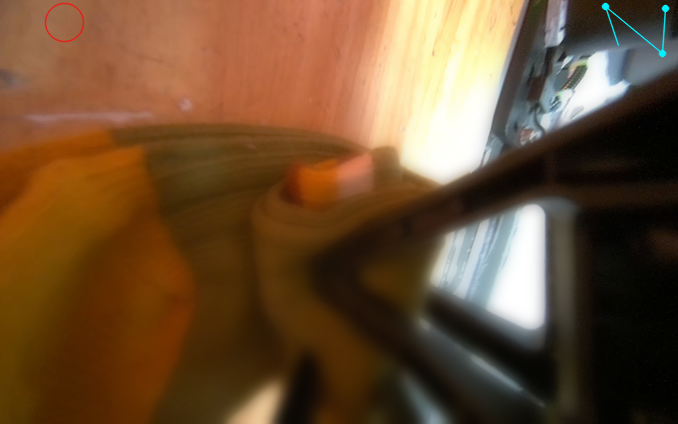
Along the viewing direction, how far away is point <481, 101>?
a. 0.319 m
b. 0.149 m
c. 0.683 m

b

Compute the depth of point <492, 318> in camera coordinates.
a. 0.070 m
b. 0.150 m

a

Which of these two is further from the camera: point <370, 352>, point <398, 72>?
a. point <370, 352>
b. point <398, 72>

b

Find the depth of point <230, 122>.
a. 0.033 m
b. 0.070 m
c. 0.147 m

b

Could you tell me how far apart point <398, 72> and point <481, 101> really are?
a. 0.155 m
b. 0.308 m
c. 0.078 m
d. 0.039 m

c

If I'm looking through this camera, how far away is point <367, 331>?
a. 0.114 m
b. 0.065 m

b

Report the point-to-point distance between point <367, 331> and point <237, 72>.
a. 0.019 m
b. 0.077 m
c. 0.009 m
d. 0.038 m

b

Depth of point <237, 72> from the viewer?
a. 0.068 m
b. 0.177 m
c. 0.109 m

a

